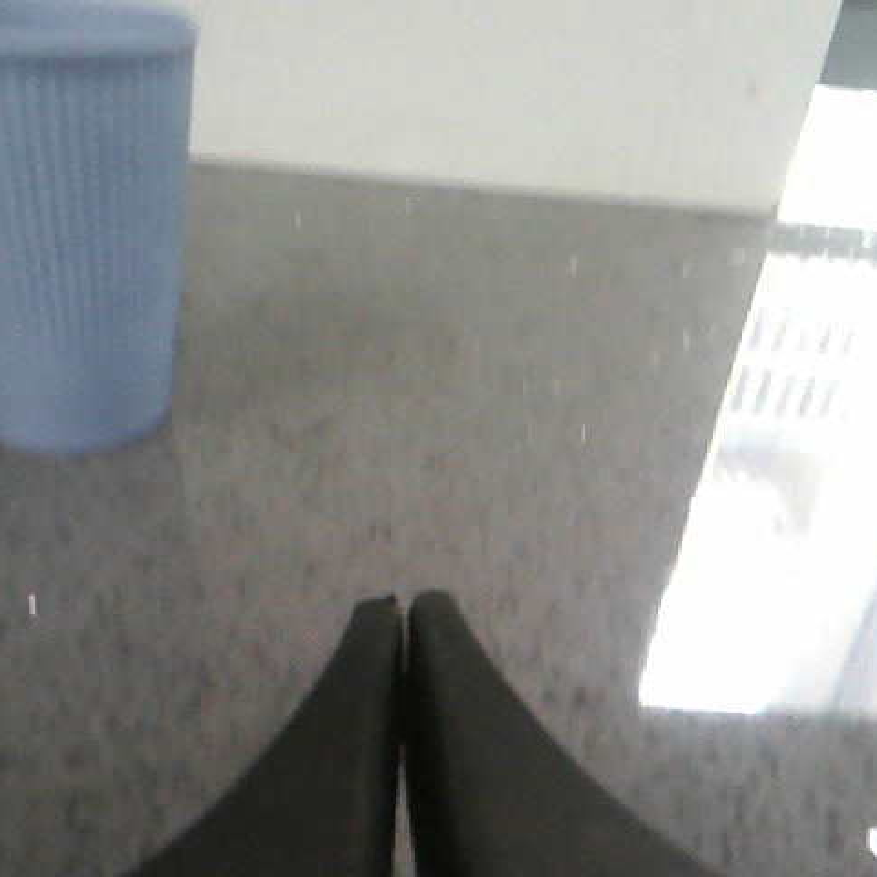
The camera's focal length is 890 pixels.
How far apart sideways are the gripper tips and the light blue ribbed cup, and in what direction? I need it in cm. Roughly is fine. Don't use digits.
left by eight centimetres

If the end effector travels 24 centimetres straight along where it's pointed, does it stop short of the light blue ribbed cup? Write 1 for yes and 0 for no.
0

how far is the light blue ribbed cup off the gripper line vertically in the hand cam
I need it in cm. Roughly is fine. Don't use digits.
up by six centimetres

